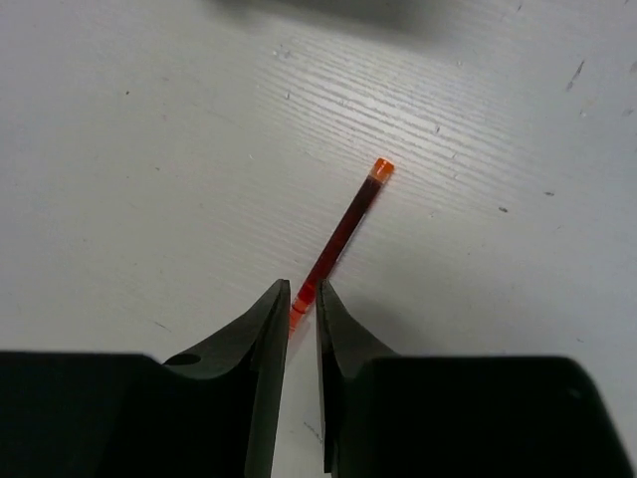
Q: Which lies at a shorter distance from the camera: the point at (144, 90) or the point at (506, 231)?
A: The point at (506, 231)
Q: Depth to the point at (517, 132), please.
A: 18.7 centimetres
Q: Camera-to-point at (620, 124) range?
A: 17.7 centimetres
